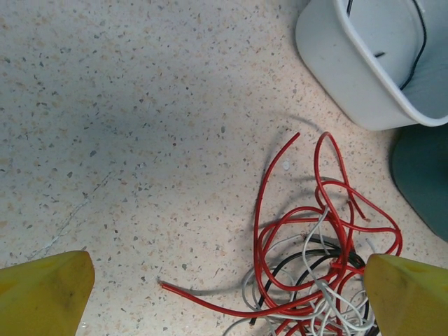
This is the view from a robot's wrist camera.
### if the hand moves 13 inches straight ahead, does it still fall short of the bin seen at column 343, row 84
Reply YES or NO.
NO.

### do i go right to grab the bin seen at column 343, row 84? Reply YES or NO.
YES.

